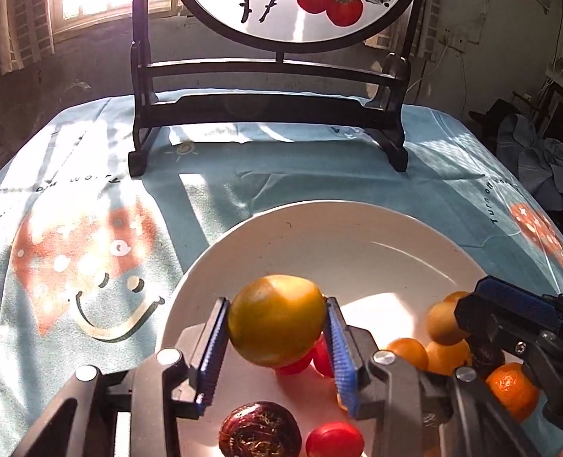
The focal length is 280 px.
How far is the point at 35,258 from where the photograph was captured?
0.178m

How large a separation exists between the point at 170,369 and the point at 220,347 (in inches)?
1.03

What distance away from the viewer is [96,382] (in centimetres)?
5.9

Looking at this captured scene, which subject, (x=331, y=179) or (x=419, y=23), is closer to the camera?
(x=331, y=179)

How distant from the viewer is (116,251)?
0.207m

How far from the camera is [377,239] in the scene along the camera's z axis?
0.232 meters

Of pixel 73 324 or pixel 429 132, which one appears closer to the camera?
pixel 73 324

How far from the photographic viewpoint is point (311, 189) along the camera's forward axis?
29.2 cm

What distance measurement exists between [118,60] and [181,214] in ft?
2.818

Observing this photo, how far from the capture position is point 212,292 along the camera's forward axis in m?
0.176

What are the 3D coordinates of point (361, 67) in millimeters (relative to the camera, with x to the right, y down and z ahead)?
(302, -602, 896)

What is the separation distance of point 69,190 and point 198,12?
0.849 feet

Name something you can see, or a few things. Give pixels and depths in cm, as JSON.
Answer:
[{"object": "round yellow-orange citrus fruit", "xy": [275, 319], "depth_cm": 9.8}, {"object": "light blue printed tablecloth", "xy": [46, 235], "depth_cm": 19.6}, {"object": "wide white ceramic plate", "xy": [367, 235], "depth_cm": 23.2}, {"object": "wrinkled dark purple passion fruit", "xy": [260, 438], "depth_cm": 10.9}]

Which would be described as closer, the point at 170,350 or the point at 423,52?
the point at 170,350

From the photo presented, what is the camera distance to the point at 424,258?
0.222 metres

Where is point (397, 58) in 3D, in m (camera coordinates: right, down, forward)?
(0.164, -0.238, 0.318)

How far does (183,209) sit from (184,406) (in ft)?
0.670

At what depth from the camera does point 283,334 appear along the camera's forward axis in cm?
9.7
